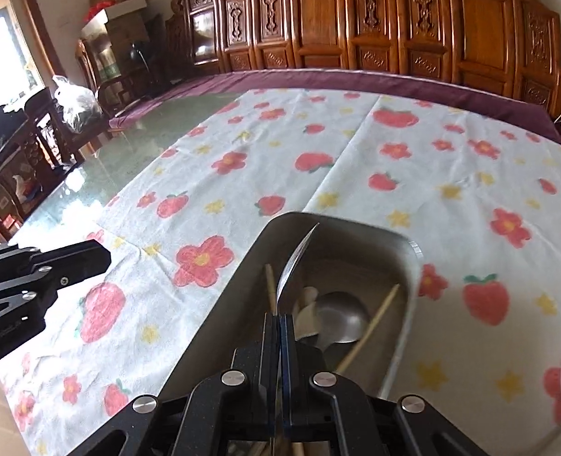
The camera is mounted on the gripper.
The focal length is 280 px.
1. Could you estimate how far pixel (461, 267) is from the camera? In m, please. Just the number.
0.219
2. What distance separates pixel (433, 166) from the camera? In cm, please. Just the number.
32.5
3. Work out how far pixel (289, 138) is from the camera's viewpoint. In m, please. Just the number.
0.430
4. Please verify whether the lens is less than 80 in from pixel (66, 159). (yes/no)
Yes.
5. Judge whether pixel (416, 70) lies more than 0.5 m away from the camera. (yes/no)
Yes.
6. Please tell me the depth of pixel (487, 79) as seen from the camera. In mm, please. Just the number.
755
